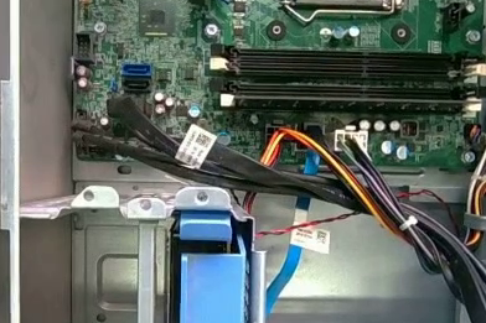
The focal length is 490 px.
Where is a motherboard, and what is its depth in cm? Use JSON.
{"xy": [248, 15], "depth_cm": 29.0}
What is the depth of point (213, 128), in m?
0.29
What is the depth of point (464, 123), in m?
0.29
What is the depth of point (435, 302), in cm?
31.9
